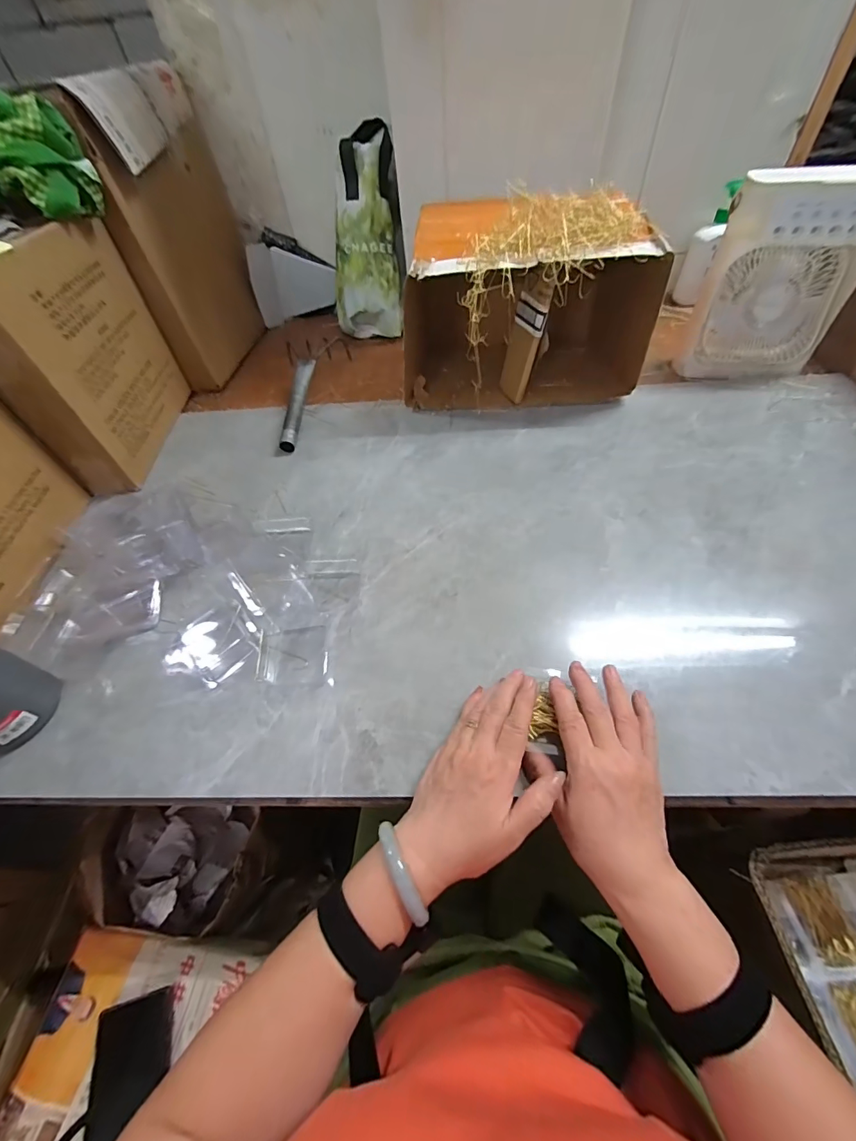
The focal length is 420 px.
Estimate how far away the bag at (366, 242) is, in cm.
77.9
